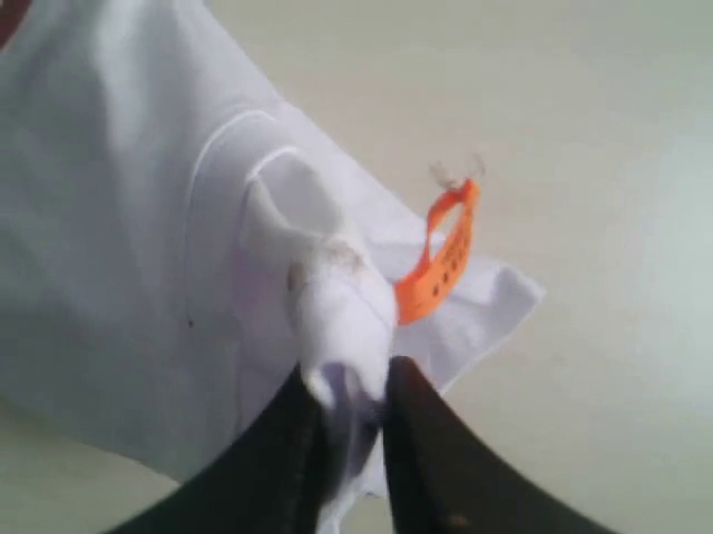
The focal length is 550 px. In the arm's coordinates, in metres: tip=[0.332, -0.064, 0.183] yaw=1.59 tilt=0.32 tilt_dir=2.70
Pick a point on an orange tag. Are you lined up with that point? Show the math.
Orange tag: at (446, 251)
Going straight down, the gripper lands at: (352, 392)
Gap right in the picture ≈ 0.088 m
Gap up in the picture ≈ 0.015 m
Picture right, in the arm's axes = (cos(yaw), sin(yaw)) = (cos(1.59), sin(1.59)) = (-0.019, 1.000)
Picture up, in the arm's axes = (-sin(yaw), cos(yaw)) = (-1.000, -0.019)
Move = gap right · picture right + gap up · picture up = 0.088 · (-0.019, 1.000) + 0.015 · (-1.000, -0.019) = (-0.017, 0.088) m
Target = tip + move = (0.332, -0.064) + (-0.017, 0.088) = (0.315, 0.024) m
Length of the move = √((-0.017)² + 0.088²) = 0.090 m
Lined up (within 0.02 m)? 0.090 ≥ 0.02, so no
